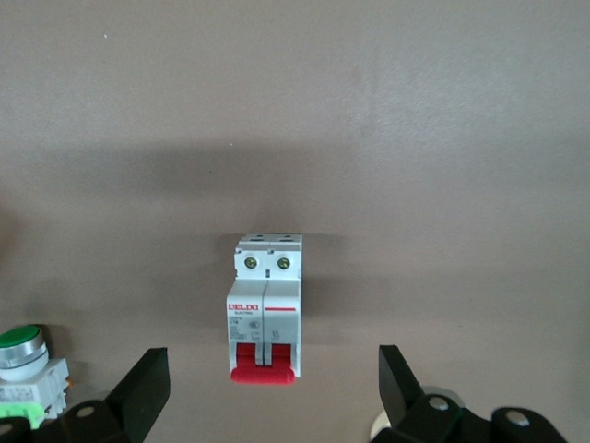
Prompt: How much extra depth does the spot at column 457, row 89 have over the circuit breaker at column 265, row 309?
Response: About 0.028 m.

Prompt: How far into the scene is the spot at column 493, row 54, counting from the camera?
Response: About 0.202 m.

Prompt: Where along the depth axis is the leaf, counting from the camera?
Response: I can't spot any leaf.

